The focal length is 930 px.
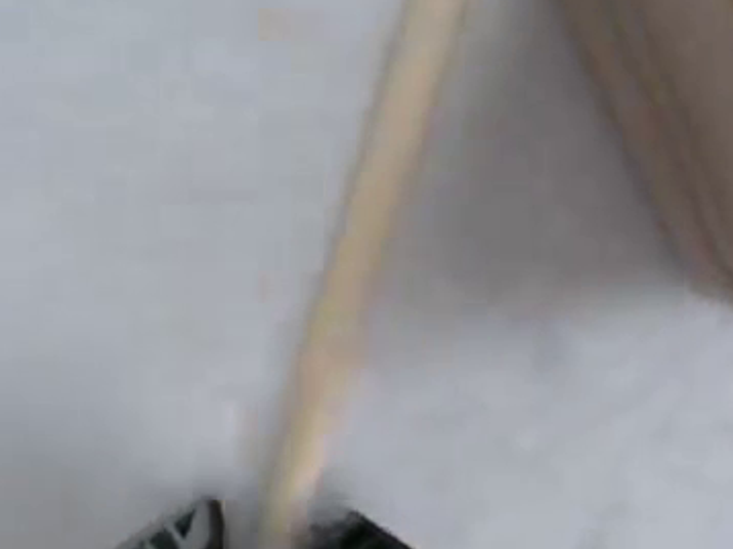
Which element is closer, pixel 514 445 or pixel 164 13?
pixel 164 13

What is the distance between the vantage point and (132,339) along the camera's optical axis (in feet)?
0.408

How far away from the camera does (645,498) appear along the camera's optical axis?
6.07 inches

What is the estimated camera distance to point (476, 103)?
118 millimetres

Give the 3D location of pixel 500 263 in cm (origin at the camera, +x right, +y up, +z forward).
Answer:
(1.8, 0.1, 12.9)

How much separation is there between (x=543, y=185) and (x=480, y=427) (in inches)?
1.53

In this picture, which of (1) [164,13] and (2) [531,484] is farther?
(2) [531,484]

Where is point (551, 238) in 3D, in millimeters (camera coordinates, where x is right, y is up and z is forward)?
(25, 5, 129)

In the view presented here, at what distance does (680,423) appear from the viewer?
0.484 feet

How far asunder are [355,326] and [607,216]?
0.036 m

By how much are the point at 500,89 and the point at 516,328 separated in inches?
1.38

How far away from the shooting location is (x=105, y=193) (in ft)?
0.373

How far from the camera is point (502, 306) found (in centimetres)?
13.2

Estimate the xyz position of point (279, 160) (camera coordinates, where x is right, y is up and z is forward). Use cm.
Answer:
(-1.1, 1.4, 11.7)

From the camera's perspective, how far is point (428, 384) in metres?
0.136

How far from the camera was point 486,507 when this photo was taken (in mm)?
150

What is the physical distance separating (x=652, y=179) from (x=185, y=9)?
2.48 inches

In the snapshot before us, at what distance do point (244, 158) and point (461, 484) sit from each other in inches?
2.51

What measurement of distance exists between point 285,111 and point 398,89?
0.045ft

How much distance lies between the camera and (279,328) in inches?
5.06
